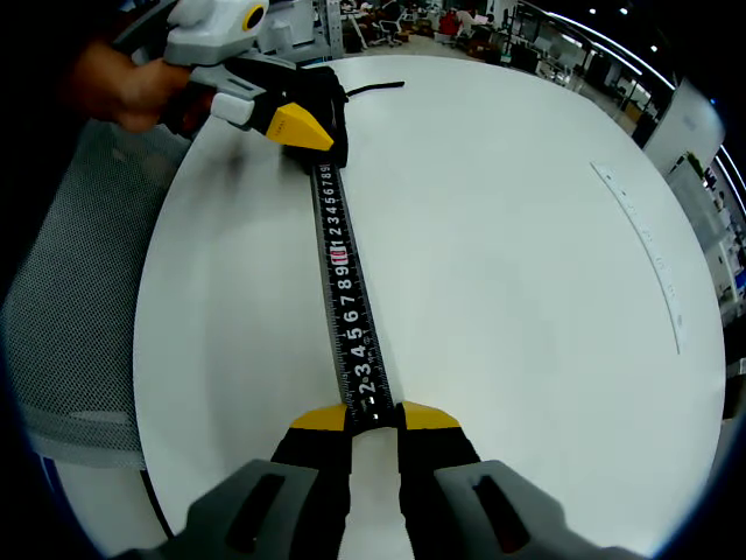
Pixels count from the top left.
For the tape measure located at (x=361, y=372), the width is 0.9 in.
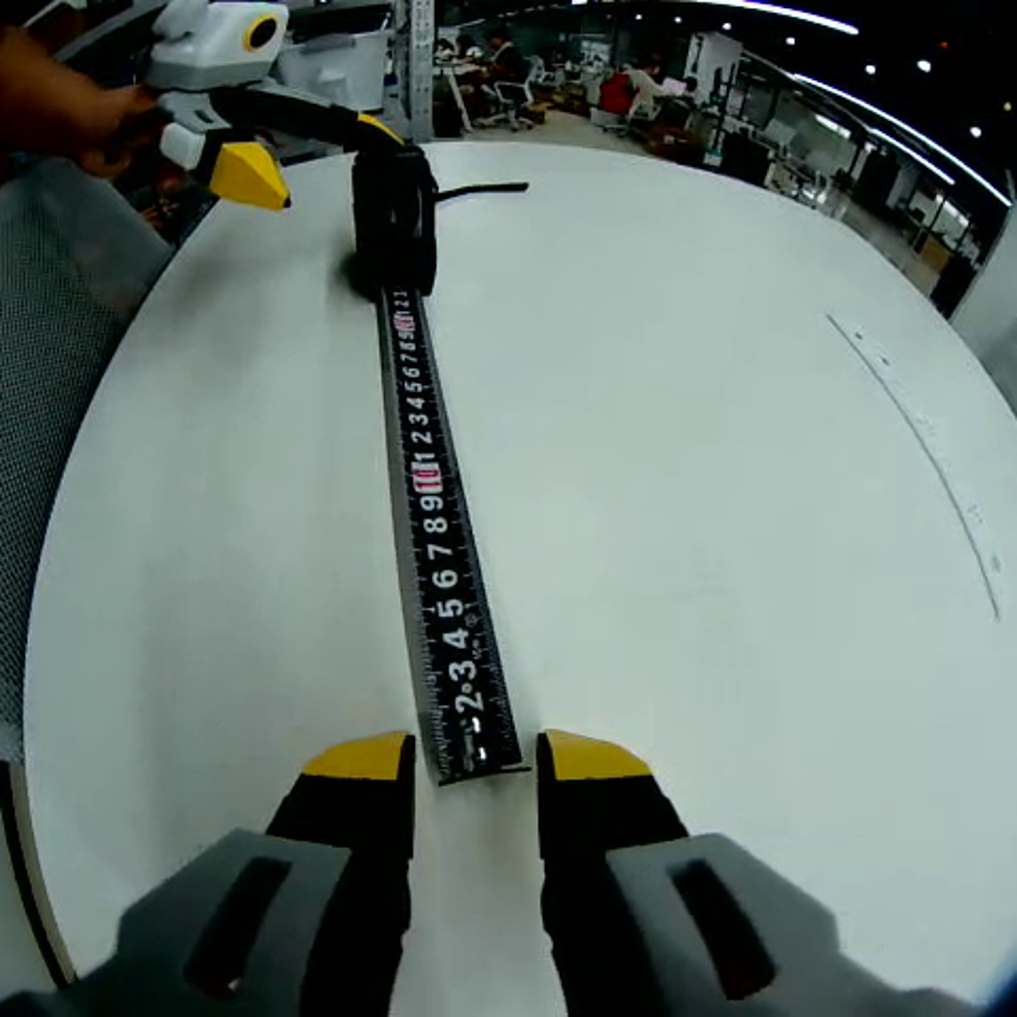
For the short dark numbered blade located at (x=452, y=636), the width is 1.0 in.
